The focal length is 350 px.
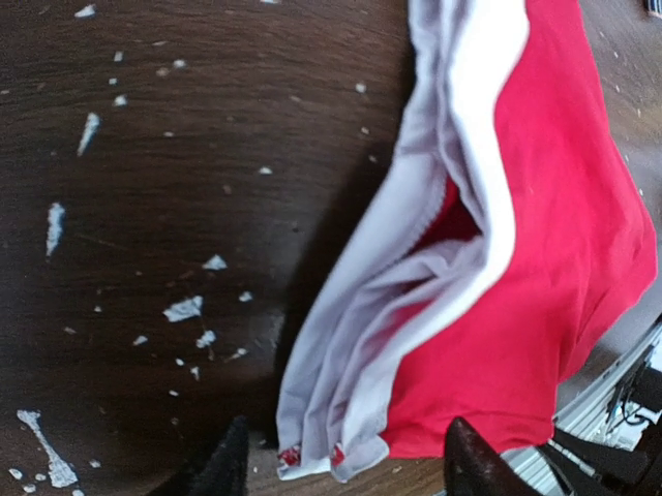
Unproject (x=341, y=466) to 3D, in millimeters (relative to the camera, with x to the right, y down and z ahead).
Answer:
(0, 66, 97)

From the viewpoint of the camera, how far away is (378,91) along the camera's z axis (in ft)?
0.292

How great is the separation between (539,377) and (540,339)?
0.022 m

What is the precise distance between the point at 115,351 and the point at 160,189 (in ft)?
0.138

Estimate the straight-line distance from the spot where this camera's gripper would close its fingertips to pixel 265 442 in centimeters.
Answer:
2.7

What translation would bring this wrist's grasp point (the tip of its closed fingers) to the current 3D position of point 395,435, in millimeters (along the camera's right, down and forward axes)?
(18, 9, 15)

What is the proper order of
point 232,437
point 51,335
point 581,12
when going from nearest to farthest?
1. point 51,335
2. point 232,437
3. point 581,12

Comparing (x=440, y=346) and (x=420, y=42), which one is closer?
(x=420, y=42)

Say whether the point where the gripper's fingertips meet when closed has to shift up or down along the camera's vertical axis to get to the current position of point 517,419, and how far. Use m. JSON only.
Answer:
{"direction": "down", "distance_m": 0.026}

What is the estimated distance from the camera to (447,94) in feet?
0.288

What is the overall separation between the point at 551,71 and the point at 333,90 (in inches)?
3.74

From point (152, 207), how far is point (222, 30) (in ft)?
0.147

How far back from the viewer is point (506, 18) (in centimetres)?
8.5

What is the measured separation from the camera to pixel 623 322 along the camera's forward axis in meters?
0.266

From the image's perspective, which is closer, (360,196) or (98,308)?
(98,308)

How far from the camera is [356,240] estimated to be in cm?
9.4

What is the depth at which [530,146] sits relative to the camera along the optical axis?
11.4cm

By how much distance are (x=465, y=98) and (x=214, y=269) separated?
82 millimetres

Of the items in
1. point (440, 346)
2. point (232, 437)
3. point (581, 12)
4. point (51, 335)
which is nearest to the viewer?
point (51, 335)

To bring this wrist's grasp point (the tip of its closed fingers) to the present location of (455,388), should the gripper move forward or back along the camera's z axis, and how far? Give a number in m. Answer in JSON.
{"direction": "forward", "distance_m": 0.026}

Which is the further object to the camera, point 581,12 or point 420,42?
point 581,12

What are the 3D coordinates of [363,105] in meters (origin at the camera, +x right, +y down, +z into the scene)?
(0.006, -0.041, 0.088)

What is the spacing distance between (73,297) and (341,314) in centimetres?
7.1

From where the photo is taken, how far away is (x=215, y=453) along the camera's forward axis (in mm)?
72

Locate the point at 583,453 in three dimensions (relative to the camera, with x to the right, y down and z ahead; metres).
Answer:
(0.137, 0.110, 0.141)

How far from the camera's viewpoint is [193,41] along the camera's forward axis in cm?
6.4

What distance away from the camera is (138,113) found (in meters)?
0.063
